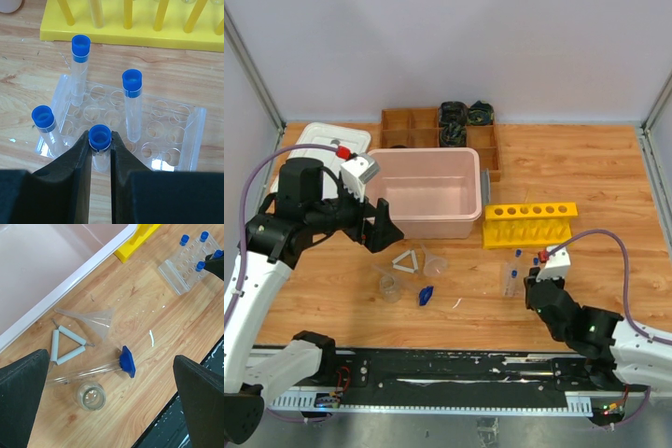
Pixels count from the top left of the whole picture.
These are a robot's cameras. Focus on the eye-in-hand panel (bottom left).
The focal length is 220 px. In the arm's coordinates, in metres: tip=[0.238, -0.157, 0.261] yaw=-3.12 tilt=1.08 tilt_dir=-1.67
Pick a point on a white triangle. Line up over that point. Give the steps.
White triangle: at (65, 345)
Spot straight below the gripper: (80, 366)
Gap right in the image ~ -0.029 m
Gap up in the image ~ 0.036 m
Image right, in the arm's axes = (cos(yaw), sin(yaw)) = (cos(-3.12), sin(-3.12)) = (-1.000, -0.022)
Image up, in the arm's axes = (-sin(yaw), cos(yaw)) = (0.022, -1.000)
Move = gap right * image right + gap up * image up = -0.029 * (-1.000, -0.022) + 0.036 * (0.022, -1.000) = (0.030, -0.035) m
Goal = tip + move = (0.238, -0.157) + (0.030, -0.035) = (0.268, -0.192) m
Length of the move = sqrt(0.030**2 + (-0.035)**2) = 0.046 m
Lined up to begin with (within 0.02 m)? 0.046 >= 0.02, so no
